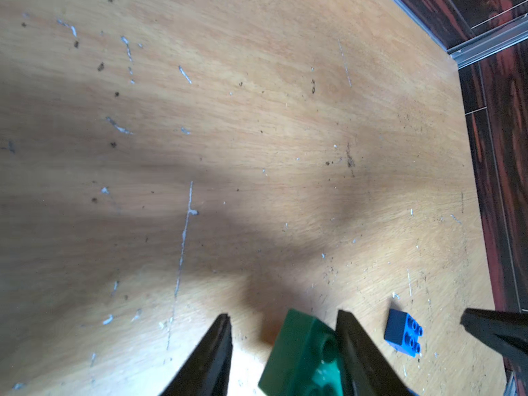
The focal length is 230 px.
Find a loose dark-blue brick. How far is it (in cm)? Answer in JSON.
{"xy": [404, 332], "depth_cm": 23.6}
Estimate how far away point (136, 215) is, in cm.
11.9
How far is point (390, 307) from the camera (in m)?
0.260
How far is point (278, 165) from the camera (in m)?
0.180
